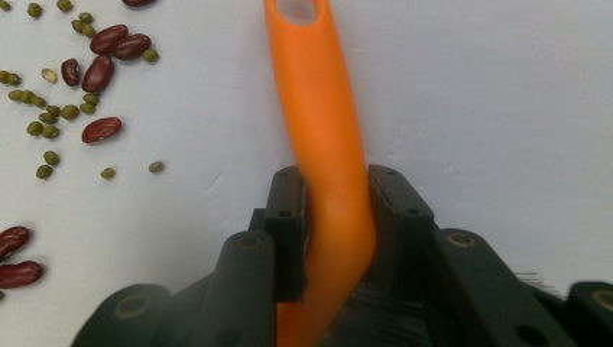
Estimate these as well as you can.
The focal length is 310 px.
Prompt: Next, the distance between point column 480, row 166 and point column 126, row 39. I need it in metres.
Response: 0.141

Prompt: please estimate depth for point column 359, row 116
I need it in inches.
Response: 4.6

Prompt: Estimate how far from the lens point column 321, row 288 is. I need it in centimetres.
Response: 8.0

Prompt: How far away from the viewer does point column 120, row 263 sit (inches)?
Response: 4.2

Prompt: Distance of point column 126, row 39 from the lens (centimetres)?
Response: 12.2

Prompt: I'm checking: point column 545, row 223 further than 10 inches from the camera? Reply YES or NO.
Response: NO.

